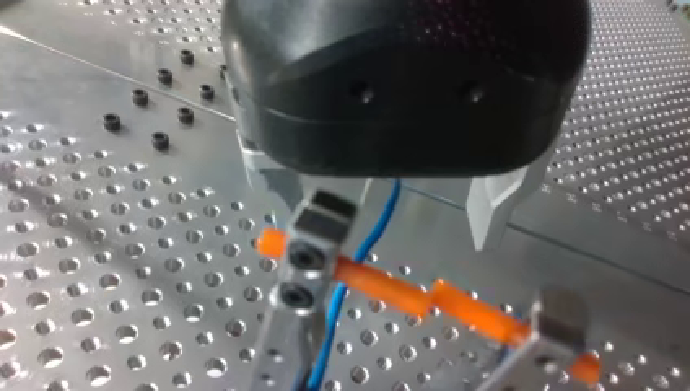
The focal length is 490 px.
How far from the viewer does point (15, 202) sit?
24.1 centimetres

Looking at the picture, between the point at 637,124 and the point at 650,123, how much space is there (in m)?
0.02

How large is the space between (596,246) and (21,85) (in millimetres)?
379

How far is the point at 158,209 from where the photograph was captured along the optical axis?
0.26 m

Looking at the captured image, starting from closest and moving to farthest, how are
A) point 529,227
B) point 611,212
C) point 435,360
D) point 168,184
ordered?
point 435,360 → point 168,184 → point 529,227 → point 611,212

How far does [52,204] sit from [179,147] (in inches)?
3.00

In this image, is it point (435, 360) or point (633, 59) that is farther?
point (633, 59)

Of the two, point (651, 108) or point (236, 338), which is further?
point (651, 108)

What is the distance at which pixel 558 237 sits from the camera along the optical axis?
0.33 meters

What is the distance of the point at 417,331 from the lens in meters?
0.25

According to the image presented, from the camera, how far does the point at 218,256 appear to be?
25.0cm

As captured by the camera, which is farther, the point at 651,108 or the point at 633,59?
the point at 633,59

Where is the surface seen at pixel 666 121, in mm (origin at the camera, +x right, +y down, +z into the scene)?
(323, -86, 506)

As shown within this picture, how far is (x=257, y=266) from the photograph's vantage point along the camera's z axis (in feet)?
0.83

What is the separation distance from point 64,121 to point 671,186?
1.490 ft

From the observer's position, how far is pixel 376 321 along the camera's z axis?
0.812ft

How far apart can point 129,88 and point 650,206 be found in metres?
0.39

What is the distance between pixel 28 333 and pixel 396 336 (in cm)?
16.0

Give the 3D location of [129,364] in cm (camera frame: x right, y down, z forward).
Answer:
(-9.0, 6.4, 20.3)

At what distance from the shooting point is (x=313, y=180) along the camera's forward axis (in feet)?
1.00

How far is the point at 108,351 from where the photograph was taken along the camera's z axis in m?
0.20

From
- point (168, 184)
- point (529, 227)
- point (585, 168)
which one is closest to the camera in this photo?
point (168, 184)

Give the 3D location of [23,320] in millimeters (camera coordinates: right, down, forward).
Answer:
(-133, 47, 203)
